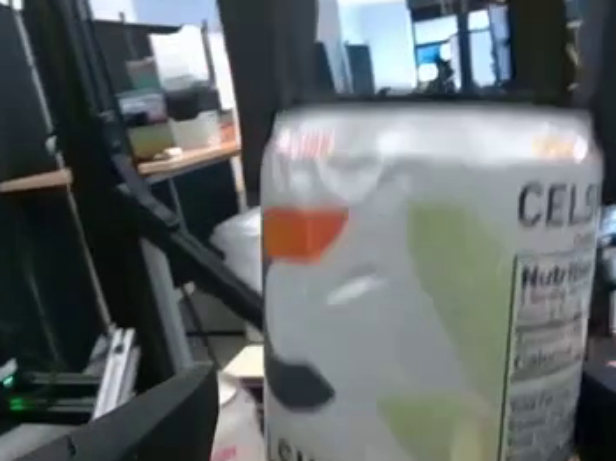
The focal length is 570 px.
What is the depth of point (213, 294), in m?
0.485
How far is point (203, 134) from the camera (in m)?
2.475
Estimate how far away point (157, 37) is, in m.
2.555
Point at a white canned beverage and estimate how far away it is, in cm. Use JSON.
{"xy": [421, 354], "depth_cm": 8.0}
